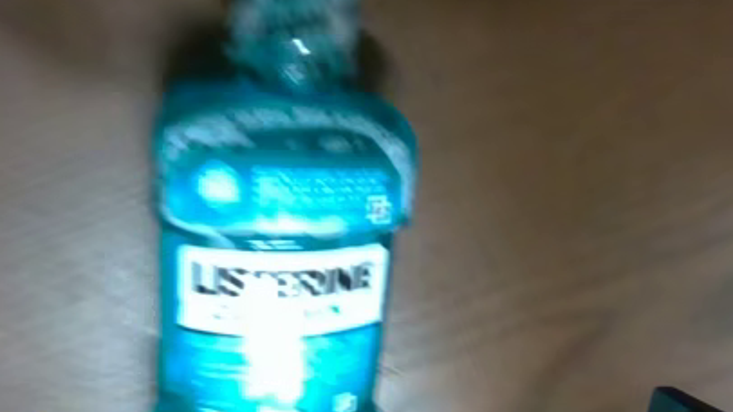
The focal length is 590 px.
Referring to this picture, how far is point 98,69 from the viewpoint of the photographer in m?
0.162

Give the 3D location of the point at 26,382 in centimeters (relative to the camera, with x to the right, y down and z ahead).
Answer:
(-11.2, 5.8, 18.1)

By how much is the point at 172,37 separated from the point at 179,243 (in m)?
0.060

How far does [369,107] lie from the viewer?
0.512 ft

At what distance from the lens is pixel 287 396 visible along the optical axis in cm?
16.4

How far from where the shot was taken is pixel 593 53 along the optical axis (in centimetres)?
20.4

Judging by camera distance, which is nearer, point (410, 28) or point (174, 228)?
point (174, 228)

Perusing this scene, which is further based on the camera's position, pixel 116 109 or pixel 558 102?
pixel 558 102

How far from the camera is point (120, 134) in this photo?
6.64 inches

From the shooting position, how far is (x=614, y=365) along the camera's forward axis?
0.250 m

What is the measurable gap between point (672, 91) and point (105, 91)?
0.190m

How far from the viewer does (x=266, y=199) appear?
14.7 cm

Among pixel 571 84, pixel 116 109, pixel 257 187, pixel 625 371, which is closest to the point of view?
pixel 257 187

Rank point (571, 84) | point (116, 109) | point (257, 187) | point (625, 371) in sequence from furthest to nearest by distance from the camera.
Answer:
1. point (625, 371)
2. point (571, 84)
3. point (116, 109)
4. point (257, 187)

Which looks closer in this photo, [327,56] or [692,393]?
[327,56]

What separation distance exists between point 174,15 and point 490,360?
0.550 feet

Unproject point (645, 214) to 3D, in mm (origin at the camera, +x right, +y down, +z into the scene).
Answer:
(106, 3, 230)

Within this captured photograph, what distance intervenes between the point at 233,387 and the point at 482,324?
10.4 cm

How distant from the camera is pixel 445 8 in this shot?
0.608 feet

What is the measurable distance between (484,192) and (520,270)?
0.036 m

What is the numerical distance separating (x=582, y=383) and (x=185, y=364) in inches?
6.69

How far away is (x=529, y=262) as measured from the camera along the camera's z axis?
0.223m

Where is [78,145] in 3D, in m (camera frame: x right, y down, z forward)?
(-0.084, -0.018, 0.166)
